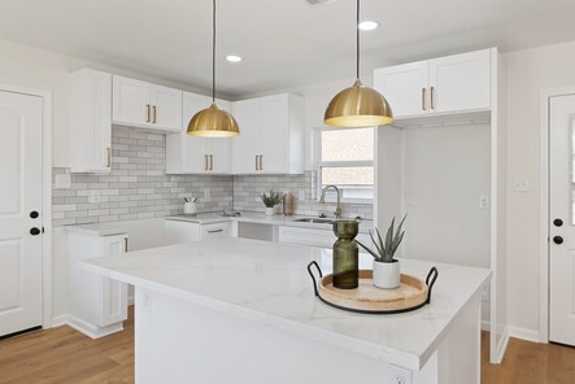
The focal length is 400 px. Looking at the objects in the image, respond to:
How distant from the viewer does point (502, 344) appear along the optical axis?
3017mm

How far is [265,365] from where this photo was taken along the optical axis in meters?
1.78

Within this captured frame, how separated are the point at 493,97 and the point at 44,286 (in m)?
4.01

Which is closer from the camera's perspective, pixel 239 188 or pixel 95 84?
pixel 95 84

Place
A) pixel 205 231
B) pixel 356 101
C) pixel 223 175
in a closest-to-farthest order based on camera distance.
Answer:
pixel 356 101 < pixel 205 231 < pixel 223 175

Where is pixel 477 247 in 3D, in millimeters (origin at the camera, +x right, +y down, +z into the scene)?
(1715, 497, 3490)

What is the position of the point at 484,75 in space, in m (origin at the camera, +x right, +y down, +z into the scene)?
(1.45, -0.85, 2.82)

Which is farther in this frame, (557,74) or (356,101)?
(557,74)

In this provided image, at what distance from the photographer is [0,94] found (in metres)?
3.36

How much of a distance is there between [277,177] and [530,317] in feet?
9.93

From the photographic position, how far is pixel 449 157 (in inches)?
141

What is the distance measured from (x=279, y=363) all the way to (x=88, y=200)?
2.95m

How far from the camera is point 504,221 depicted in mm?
3149

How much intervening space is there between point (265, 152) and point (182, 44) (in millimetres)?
1650

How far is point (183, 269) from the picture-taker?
6.45 ft

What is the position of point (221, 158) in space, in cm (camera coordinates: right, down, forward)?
(-78, -40, 485)

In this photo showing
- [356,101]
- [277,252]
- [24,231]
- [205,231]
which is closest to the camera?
[356,101]

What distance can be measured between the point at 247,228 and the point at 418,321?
137 inches

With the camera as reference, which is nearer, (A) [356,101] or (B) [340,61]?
(A) [356,101]

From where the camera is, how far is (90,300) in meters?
3.55

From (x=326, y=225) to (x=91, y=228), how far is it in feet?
6.92

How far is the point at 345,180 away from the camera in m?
4.36

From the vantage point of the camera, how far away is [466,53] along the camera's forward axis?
288 cm
